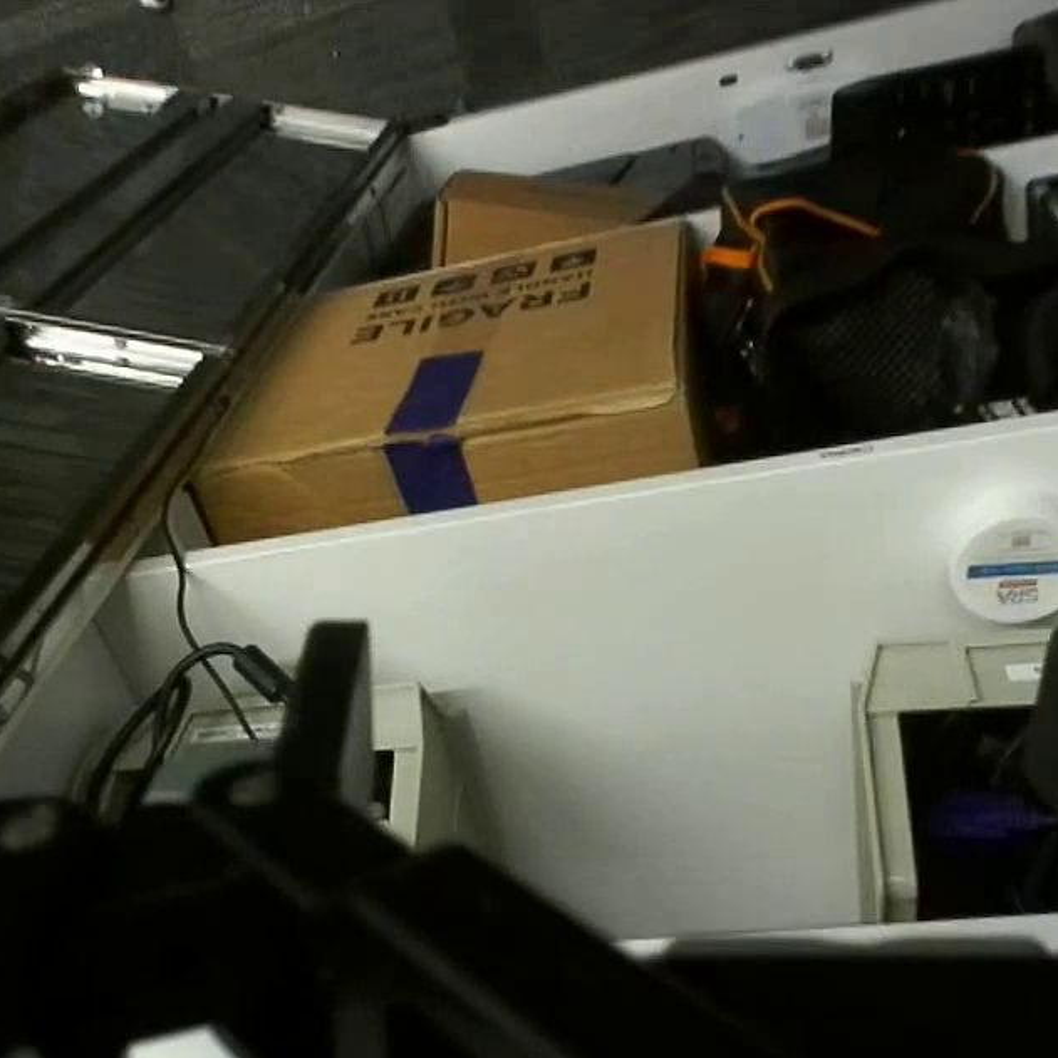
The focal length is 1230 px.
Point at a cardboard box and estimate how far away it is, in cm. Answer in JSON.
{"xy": [388, 413], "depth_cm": 83.2}
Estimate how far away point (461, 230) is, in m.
1.139
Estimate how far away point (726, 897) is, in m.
0.820
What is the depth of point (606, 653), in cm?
73.8
